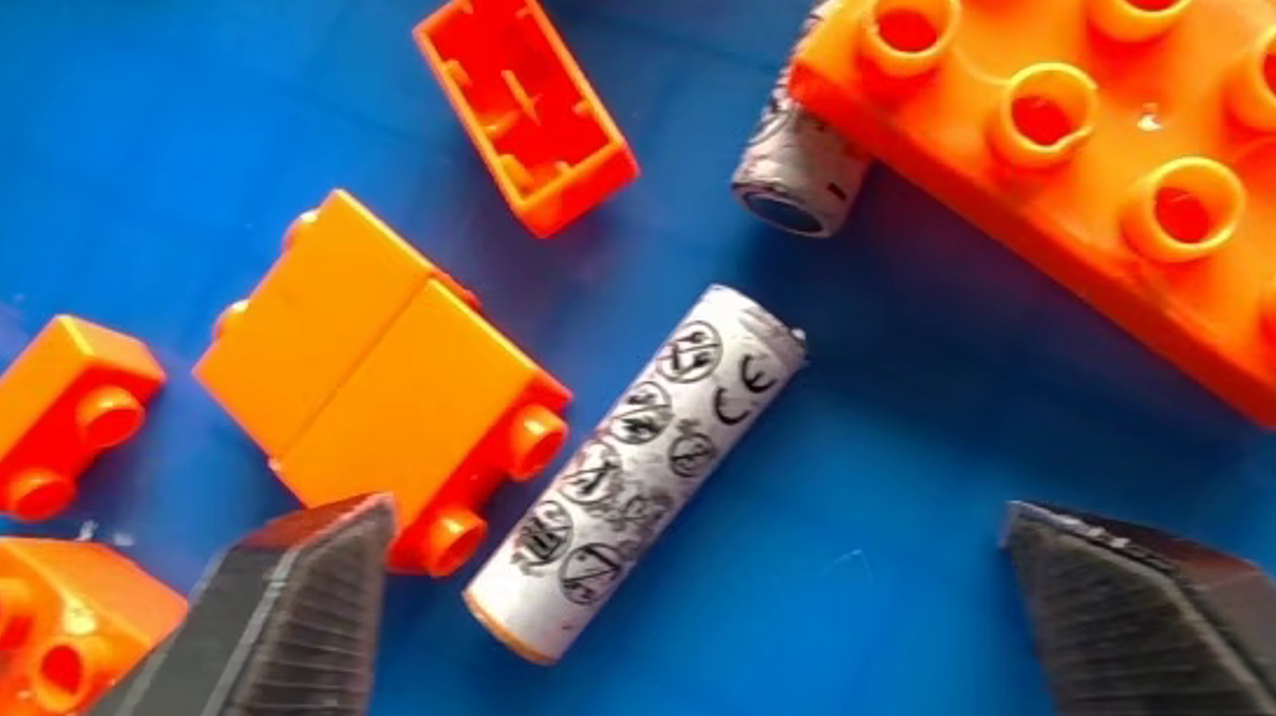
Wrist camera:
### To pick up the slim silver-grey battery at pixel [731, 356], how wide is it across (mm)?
around 13 mm

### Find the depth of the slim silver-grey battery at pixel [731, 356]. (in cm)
around 9.9 cm

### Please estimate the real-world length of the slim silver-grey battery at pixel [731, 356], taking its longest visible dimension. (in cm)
around 4.6 cm

